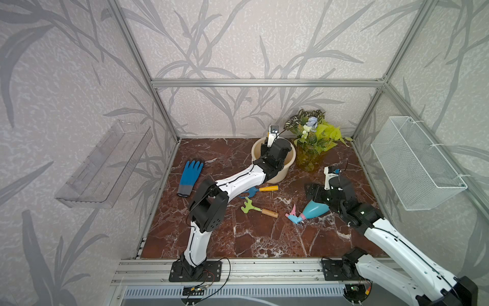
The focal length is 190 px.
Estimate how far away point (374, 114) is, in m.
1.080
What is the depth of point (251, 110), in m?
1.123
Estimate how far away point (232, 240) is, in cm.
83.2
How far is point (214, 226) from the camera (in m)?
0.527
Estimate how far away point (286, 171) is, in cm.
99.1
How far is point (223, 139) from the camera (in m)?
1.226
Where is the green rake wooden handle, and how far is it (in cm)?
(248, 205), 92.9 cm
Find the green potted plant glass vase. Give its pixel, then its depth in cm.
(315, 136), 93.8 cm
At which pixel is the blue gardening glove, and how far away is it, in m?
(190, 173), 1.045 m
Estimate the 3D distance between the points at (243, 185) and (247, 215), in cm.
38.9
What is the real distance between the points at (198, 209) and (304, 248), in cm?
52.8
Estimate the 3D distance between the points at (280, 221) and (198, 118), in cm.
77.0
